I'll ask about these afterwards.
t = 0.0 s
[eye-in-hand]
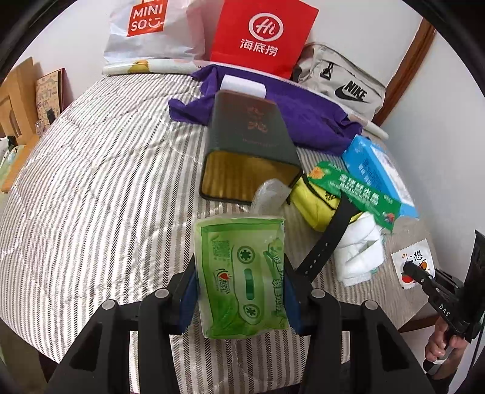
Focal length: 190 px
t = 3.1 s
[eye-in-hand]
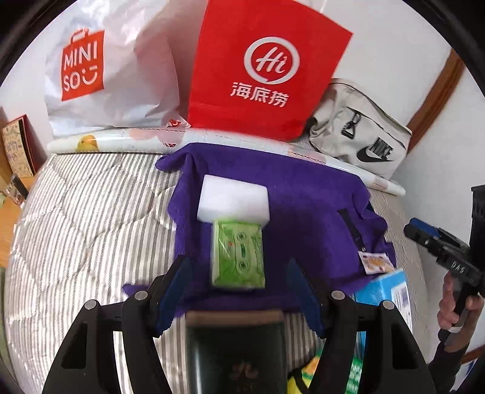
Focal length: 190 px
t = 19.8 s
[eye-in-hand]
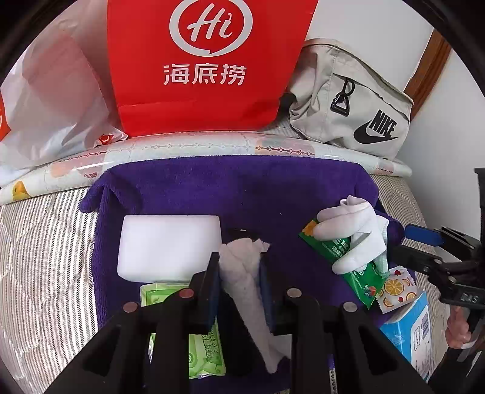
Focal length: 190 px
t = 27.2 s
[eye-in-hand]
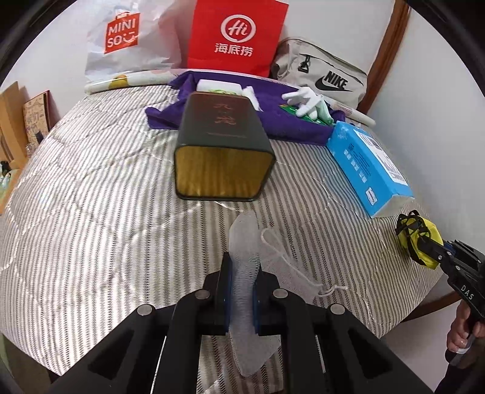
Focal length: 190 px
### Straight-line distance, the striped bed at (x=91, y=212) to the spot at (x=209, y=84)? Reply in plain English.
My estimate is 280 mm.

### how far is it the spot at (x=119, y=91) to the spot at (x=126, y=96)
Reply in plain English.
roughly 55 mm

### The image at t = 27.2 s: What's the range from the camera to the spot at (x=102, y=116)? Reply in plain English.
Somewhere near 231 mm.

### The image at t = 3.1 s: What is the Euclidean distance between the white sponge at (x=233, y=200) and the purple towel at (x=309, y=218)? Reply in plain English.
About 129 mm apart.

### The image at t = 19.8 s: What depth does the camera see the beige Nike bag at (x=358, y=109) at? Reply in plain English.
Depth: 218 mm.

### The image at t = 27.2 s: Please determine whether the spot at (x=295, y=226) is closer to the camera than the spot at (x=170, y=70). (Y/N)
Y

